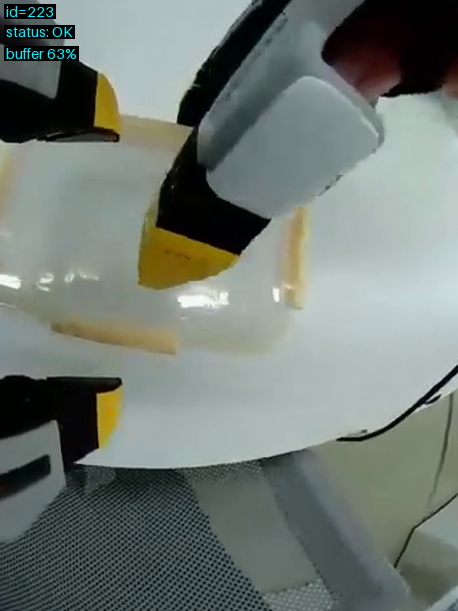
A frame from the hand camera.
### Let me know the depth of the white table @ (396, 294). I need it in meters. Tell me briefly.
Looks like 0.260 metres.

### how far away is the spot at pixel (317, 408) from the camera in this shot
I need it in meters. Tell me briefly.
0.233 metres from the camera.

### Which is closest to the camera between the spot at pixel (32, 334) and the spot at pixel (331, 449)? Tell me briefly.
Going with the spot at pixel (32, 334).

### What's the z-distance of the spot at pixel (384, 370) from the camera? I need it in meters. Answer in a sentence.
The camera is 0.256 metres from the spot at pixel (384, 370).

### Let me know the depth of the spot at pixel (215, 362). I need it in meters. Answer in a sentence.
It's 0.210 metres away.

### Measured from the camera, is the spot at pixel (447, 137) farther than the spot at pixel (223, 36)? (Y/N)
Y

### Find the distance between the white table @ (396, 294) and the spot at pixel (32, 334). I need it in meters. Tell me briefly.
About 0.338 metres.

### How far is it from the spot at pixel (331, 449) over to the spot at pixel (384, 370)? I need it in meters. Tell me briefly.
Roughly 1.155 metres in a straight line.

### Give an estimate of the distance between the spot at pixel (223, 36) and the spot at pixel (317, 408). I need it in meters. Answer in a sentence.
My estimate is 0.414 metres.

